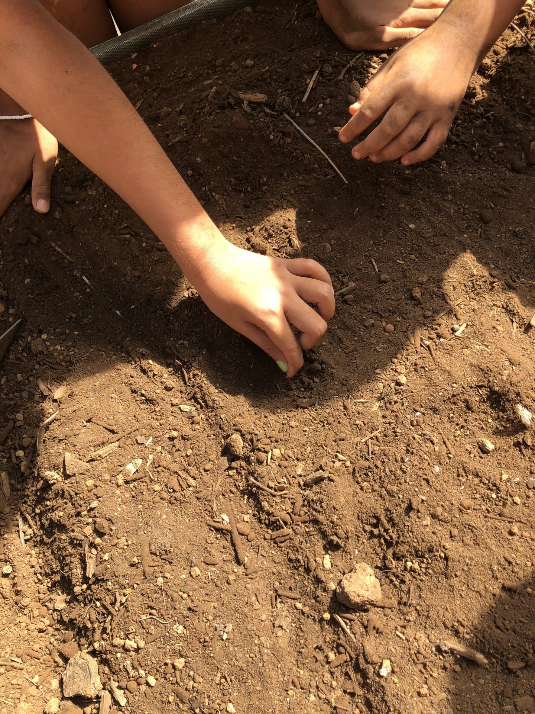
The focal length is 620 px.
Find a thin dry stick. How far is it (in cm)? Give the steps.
Location: (318, 148)
Edge pixels: (285, 111), (347, 182)
Span in pixels = sqrt((347 - 285)^2 + (182 - 111)^2) = 94 px
Physical span: about 9.2 cm
Distance from the camera = focal length * physical span / span in pixels = 620 * 9.2 / 94 = 60.7 cm
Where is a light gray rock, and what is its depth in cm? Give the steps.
Location: (359, 588)
Edge pixels: (344, 604), (373, 571)
Span in pixels = sqrt((373 - 344)^2 + (604 - 571)^2) = 44 px
Physical span: about 3.2 cm
Distance from the camera = focal length * physical span / span in pixels = 620 * 3.2 / 44 = 45.1 cm
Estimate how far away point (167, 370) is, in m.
0.562
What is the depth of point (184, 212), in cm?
52.3
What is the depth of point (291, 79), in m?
0.657
